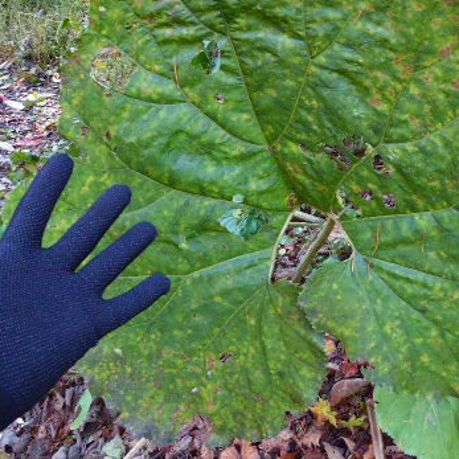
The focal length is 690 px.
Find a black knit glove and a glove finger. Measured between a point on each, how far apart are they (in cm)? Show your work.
Black knit glove: pixel (0, 314), depth ≈ 46.7 cm
Glove finger: pixel (40, 203), depth ≈ 48.4 cm
Difference across the image ≈ 7.7 cm
Depth difference = 48.4 - 46.7 = 1.7 cm
Distance = √(difference across the image² + depth difference²) = √(7.7² + 1.7²) = 7.9 cm
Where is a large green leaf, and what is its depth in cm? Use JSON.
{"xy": [333, 142], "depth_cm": 49.4}
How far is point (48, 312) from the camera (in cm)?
47.6
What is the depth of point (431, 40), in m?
0.444
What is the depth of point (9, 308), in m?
0.469
